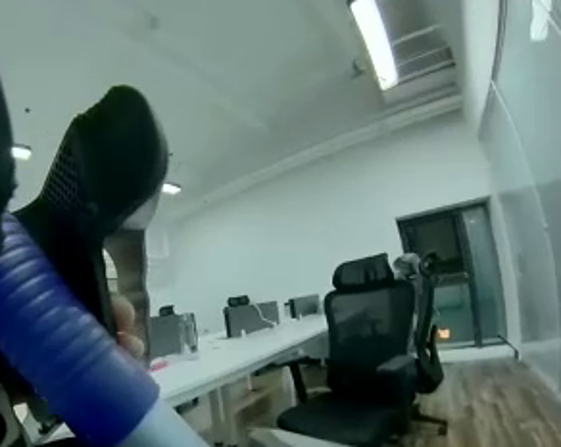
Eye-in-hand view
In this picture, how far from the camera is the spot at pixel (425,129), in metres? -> 3.899
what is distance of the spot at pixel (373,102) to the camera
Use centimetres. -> 404.6
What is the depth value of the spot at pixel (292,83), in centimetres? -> 370.1
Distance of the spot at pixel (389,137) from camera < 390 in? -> Yes
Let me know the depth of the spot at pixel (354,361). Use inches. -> 59.5
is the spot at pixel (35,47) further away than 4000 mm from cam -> No
